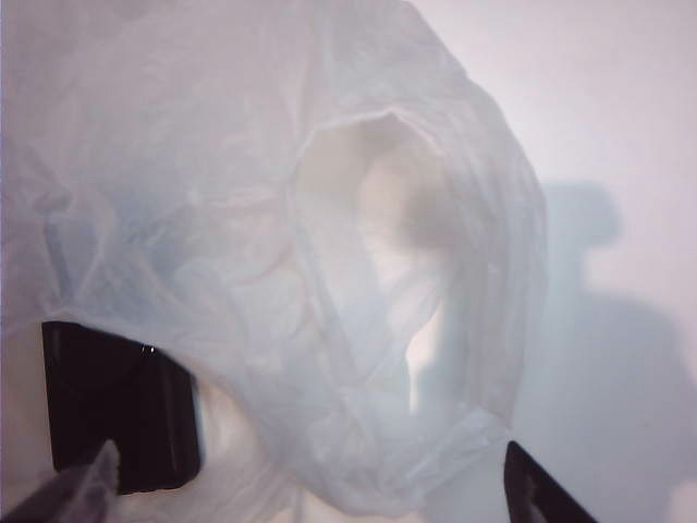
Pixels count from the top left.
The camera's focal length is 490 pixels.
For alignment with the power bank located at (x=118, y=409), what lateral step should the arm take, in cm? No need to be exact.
Left 10 cm
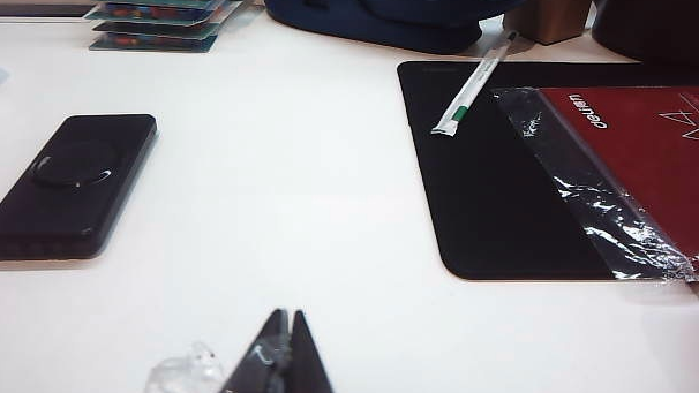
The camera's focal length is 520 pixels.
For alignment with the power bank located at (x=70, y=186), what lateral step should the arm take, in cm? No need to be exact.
Left 16 cm
